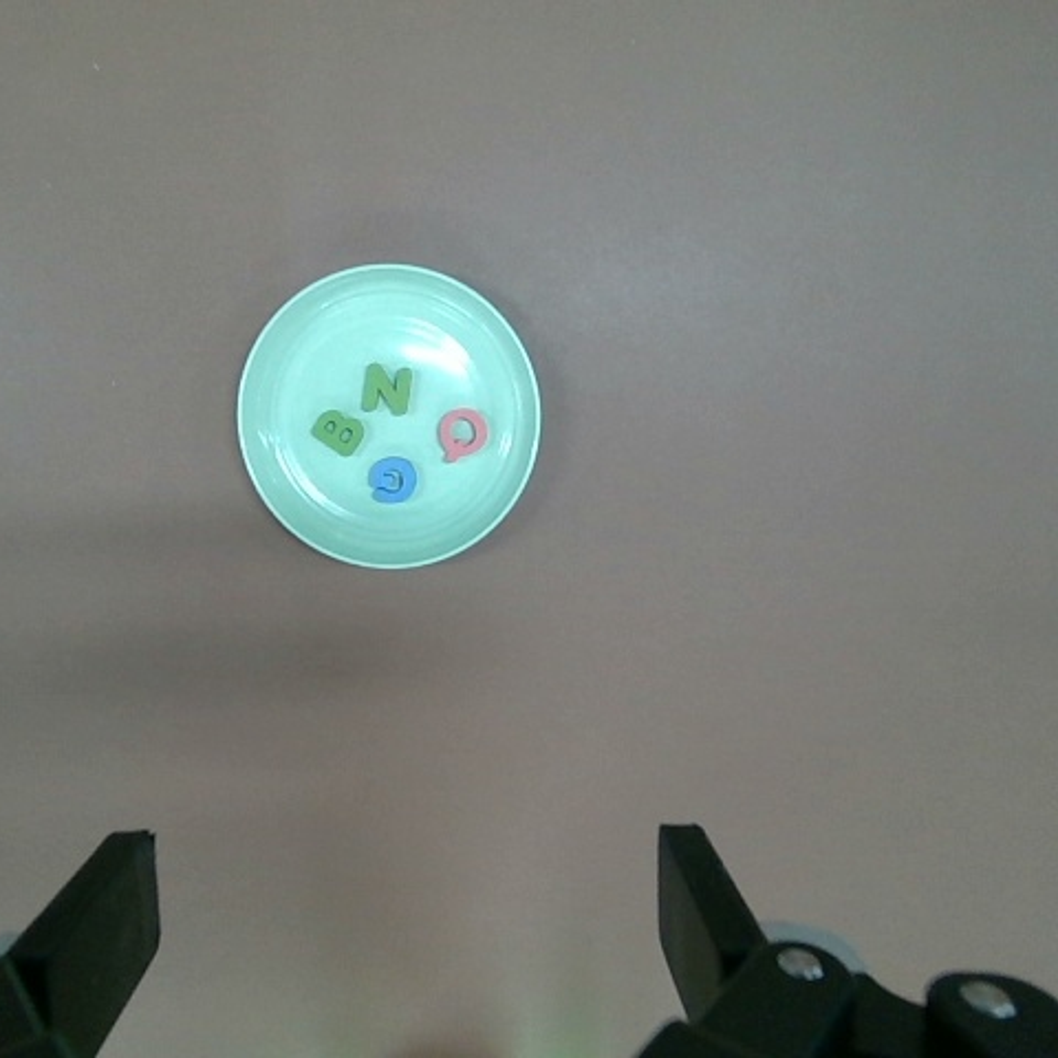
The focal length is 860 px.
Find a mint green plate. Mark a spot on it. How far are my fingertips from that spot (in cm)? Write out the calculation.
Where the fingertips would meet: at (407, 843), depth ~ 16.4 cm
Mint green plate: at (386, 391), depth ~ 57.6 cm
Forward = object depth - fingertip depth = 57.6 - 16.4 = 41.2 cm
Right of the fingertips ~ -4.1 cm
Down from the fingertips ~ -15.5 cm
Distance = sqrt(forward**2 + right**2 + down**2) = sqrt(41.2**2 + (-4.1)**2 + (-15.5)**2) = 44.2 cm
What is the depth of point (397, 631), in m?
0.607
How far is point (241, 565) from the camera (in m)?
0.598
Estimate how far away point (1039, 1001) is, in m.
0.094
